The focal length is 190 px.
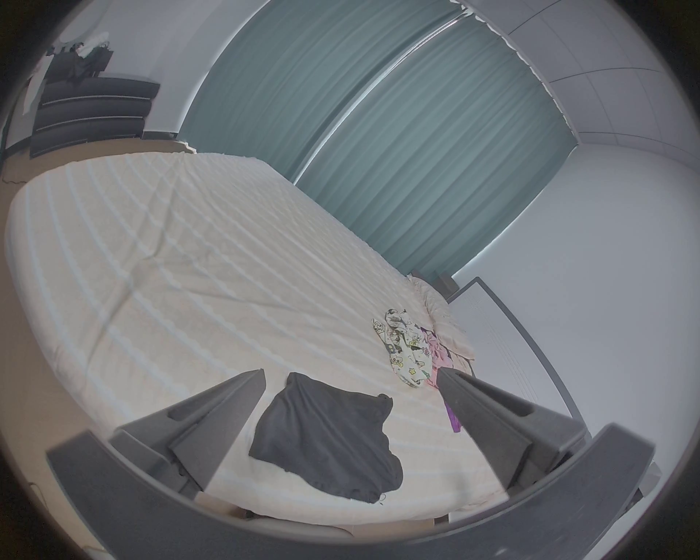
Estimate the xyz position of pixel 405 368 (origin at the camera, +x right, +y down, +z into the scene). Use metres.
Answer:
(0.186, 0.294, 0.582)

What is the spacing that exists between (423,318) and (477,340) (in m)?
0.502

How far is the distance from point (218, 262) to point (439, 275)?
195.3 cm

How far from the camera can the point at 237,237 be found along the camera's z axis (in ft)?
1.691

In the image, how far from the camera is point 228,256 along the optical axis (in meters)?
0.443

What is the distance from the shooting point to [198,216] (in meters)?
0.446

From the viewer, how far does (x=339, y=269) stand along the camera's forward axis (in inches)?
32.90

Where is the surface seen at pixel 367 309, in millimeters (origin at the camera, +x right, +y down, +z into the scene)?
(72, 119, 750)

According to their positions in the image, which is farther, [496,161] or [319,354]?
[496,161]

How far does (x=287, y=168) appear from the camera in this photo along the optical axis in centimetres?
151.6

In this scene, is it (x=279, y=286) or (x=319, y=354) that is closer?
(x=319, y=354)

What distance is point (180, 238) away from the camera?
0.358 metres

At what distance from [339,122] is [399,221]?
1011 mm

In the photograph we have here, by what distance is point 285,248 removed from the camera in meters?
0.656

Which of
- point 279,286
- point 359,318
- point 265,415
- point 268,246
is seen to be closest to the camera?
point 265,415

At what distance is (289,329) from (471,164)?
1889 mm

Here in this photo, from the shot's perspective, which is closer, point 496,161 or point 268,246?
point 268,246

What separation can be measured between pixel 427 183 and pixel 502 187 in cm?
77.4

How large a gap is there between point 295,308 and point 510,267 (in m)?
1.693

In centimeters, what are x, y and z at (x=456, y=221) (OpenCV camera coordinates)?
(101.7, -55.8, 160.5)

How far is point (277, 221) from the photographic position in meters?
0.745

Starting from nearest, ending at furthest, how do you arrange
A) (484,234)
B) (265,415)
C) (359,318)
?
(265,415)
(359,318)
(484,234)

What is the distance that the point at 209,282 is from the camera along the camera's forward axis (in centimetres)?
35.8
